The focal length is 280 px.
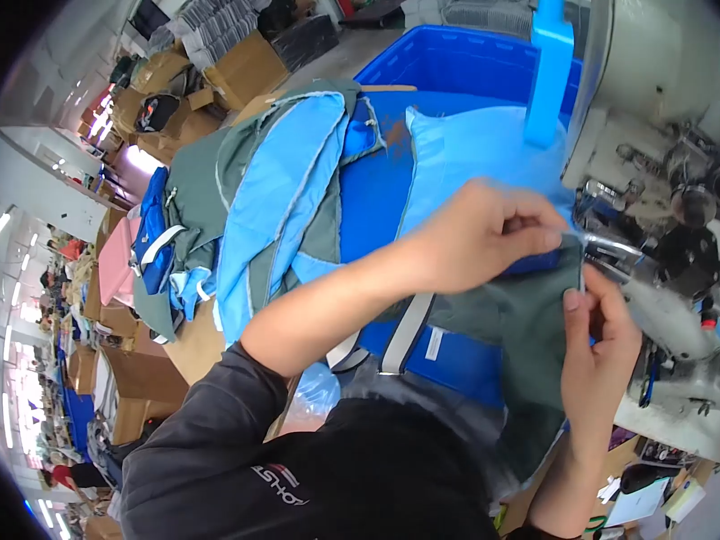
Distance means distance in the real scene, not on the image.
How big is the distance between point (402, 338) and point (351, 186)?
30.6 centimetres

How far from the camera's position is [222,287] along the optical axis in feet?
1.61

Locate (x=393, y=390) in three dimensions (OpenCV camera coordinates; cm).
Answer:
(5.4, 20.3, 43.4)

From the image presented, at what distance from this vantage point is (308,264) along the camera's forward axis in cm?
48.5

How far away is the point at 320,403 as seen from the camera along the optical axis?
3.135 feet

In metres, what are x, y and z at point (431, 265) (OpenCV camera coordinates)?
(0.046, -0.003, 0.173)

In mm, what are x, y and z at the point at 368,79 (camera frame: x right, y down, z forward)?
(15, -748, 897)

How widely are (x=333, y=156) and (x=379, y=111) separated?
196mm

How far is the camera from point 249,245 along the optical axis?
470 mm

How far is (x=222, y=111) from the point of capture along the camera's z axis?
2047 millimetres

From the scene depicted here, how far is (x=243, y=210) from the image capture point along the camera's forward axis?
0.47 meters

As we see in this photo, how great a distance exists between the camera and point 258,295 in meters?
0.47

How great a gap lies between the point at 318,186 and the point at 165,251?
35.0 centimetres

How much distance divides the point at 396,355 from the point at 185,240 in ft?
1.47

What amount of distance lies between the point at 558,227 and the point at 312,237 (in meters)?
0.40

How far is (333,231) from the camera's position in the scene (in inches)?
19.57

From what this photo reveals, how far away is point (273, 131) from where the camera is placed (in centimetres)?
48.3
